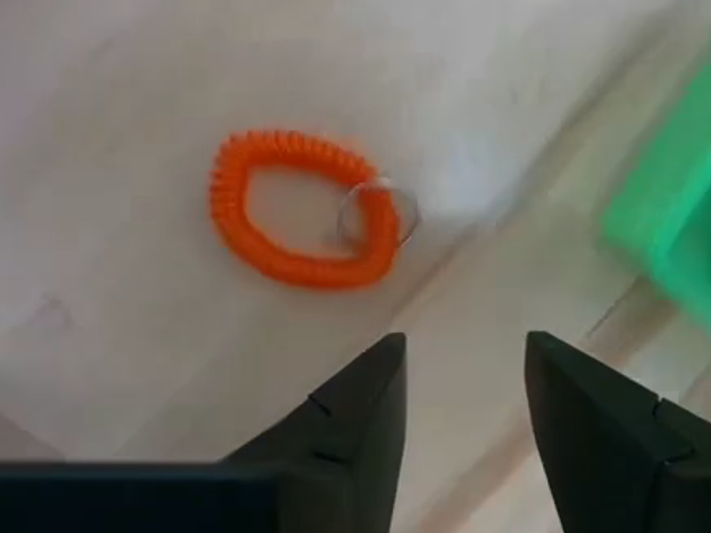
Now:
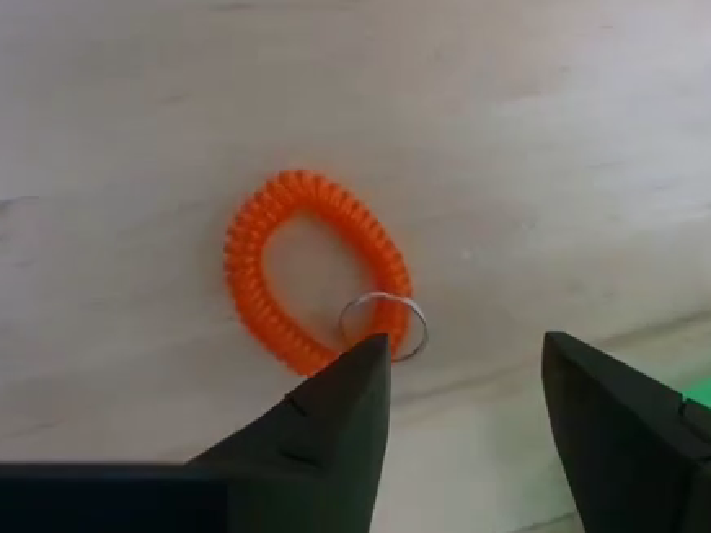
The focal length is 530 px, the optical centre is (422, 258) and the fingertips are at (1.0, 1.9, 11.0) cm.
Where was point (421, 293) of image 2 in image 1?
[396, 169]
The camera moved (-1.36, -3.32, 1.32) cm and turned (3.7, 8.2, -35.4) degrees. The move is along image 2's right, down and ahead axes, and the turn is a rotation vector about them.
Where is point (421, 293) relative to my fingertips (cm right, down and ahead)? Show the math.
In image 1: (396, 169)
Lens distortion: small
Corrected for the turn = (396, 169) rotated by (-3.7, -8.2, 35.4) degrees = (371, 180)
Shift in y = 180 - 293 = -113 px
Pixels from centre = 180 - 258 = -78 px
Depth = (focal length · move down - pixels from centre · move ahead) / shift = (530 · (-3.32) - (-78) · 1.32) / (-113) = (-1759.6 - (-102.96)) / (-113) = -1656.64 / (-113) = 14.7 cm
Right of the camera = (x - centre x) · depth / focal length = (421 - 422) · 14.7 / 530 = 0.0 cm
Down from the camera = (y - centre y) · depth / focal length = (293 - 258) · 14.7 / 530 = 1.0 cm
Offset = (right, down, depth) - fingertips = (0.0, 1.0, 14.7) - (1.0, 1.9, 11.0) = (-1.0, -0.9, 3.7) cm
Between the fingers? no
